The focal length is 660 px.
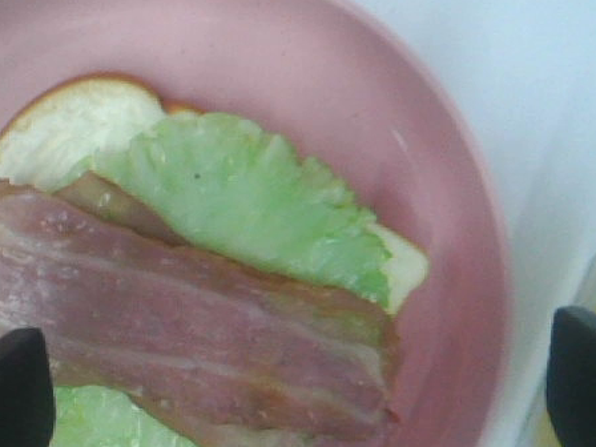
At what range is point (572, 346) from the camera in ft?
0.369

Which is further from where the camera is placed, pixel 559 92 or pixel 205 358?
pixel 559 92

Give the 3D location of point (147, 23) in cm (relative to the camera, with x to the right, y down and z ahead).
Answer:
(-4.6, -6.1, 20.1)

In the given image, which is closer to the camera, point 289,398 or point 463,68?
point 289,398

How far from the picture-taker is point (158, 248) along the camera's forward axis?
0.589 feet

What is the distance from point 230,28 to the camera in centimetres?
20.9

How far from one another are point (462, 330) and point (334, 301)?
55 millimetres

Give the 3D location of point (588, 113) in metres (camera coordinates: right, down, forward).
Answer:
(0.113, -0.043, 0.260)

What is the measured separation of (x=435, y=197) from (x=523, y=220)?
47 millimetres

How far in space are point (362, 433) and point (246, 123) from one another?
0.099 m

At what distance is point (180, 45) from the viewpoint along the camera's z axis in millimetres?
208

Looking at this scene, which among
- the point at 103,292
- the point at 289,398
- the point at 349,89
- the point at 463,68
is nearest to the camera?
the point at 103,292

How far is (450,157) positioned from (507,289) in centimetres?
4.6

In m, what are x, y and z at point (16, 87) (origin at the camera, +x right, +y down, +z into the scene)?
(-0.082, -0.040, 0.192)

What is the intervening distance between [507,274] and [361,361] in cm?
5.6

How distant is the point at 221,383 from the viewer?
192mm

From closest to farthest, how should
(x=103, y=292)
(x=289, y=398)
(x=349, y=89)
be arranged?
(x=103, y=292) → (x=289, y=398) → (x=349, y=89)

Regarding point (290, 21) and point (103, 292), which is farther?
point (290, 21)

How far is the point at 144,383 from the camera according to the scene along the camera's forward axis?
18.3 centimetres

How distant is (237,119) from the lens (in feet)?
0.628

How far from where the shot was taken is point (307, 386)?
0.200m

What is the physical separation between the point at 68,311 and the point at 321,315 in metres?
0.072

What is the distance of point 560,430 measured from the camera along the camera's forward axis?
0.119 meters
